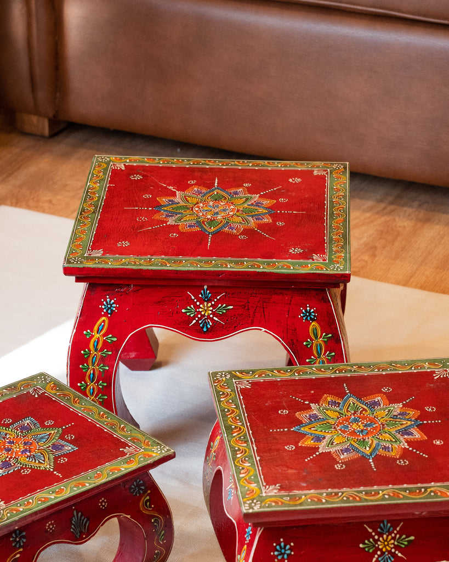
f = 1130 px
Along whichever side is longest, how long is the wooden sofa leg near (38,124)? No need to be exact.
Somewhere around 9 cm.
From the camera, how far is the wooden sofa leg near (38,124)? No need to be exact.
The wooden sofa leg near (38,124) sits about 204 cm away.
